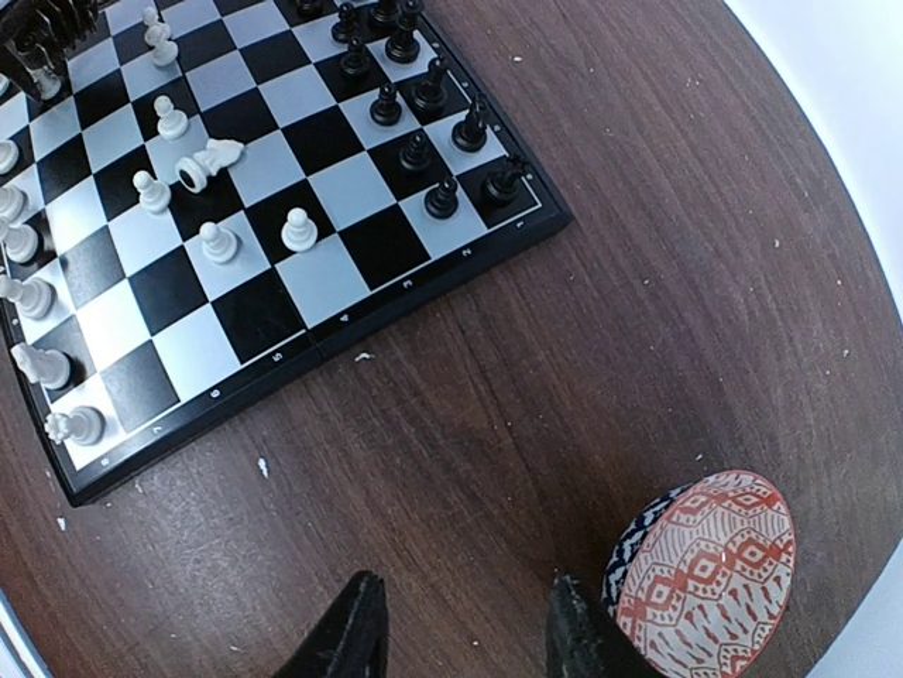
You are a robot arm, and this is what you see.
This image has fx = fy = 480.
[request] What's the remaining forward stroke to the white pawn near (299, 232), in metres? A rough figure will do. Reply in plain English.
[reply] The axial distance from the jaws to the white pawn near (299, 232) is 0.13 metres.
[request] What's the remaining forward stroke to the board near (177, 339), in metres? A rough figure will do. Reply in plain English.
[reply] The axial distance from the jaws to the board near (177, 339) is 0.10 metres.
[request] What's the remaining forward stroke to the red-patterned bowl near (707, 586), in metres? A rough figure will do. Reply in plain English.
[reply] The axial distance from the jaws to the red-patterned bowl near (707, 586) is 0.08 metres.
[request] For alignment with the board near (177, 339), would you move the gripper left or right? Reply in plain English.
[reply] Compared with the jaws, the board near (177, 339) is off to the left.
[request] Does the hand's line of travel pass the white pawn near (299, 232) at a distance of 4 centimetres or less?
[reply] No
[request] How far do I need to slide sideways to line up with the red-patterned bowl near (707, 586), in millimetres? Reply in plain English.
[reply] Taken left-right from the claw, the red-patterned bowl near (707, 586) is located 139 millimetres to the right.
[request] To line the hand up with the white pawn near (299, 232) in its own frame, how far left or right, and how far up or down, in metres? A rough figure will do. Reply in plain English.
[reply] Aligning the claw with the white pawn near (299, 232) in the gripper frame takes 0.07 metres to the left and 0.05 metres up.
